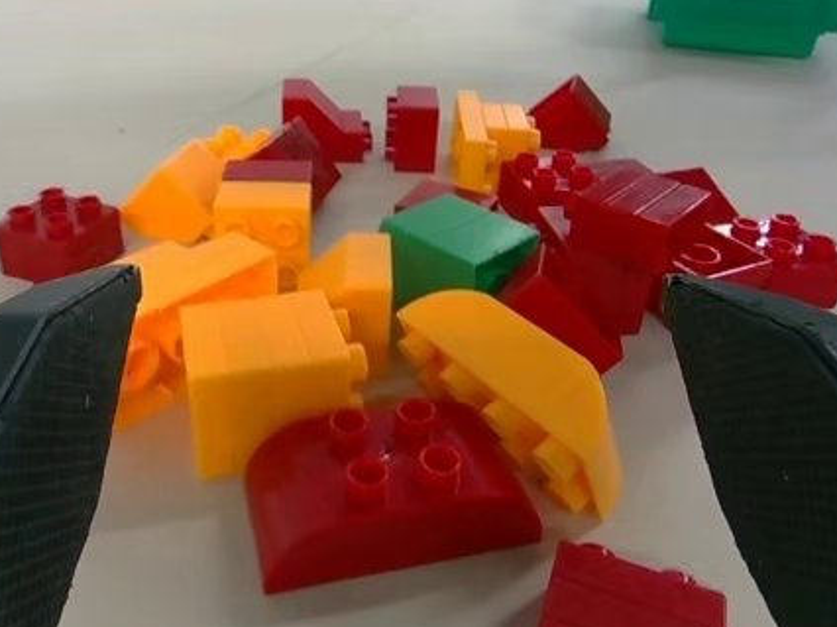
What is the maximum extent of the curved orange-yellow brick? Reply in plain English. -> 0.058 m end to end.
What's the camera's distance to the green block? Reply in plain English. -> 0.212 m from the camera.
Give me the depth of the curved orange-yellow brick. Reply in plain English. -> About 0.163 m.
